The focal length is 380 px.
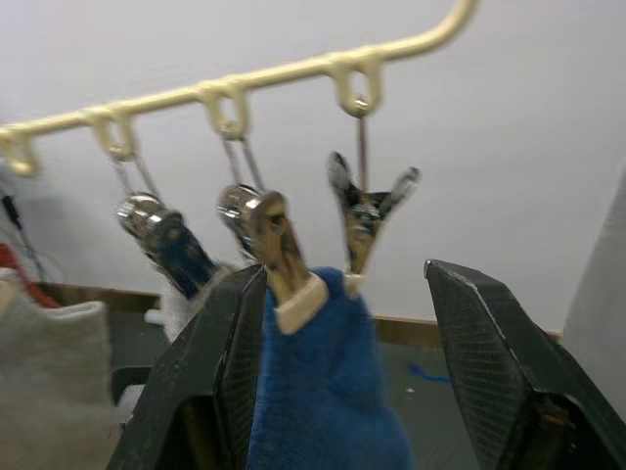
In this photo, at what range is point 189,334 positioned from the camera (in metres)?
0.07

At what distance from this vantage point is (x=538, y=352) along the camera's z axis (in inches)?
2.52

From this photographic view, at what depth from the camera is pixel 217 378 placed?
6.2cm

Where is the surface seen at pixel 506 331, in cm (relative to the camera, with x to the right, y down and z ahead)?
(3.5, 1.8, 6.8)

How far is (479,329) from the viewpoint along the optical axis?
7.5 centimetres

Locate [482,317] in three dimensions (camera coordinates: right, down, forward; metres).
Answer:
(0.033, 0.016, 0.074)

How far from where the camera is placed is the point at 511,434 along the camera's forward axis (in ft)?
0.21

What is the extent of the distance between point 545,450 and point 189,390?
0.192ft

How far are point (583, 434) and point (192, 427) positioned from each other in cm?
6.0

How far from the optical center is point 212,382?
0.201ft

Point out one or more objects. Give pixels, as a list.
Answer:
- clipped blue sock [323,393]

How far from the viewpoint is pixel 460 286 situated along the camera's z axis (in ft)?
0.28

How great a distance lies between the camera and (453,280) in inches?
3.51
